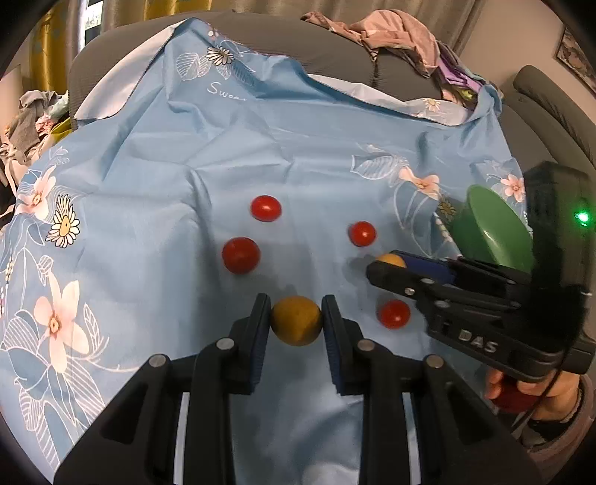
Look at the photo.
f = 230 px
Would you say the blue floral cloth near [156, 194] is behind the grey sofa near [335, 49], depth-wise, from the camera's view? no
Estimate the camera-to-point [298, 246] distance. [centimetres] 21.8
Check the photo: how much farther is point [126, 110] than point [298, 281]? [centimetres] 6.5
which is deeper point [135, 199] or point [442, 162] point [442, 162]
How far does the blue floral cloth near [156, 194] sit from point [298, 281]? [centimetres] 15.5
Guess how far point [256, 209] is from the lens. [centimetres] 21.4
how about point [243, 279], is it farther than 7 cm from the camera yes
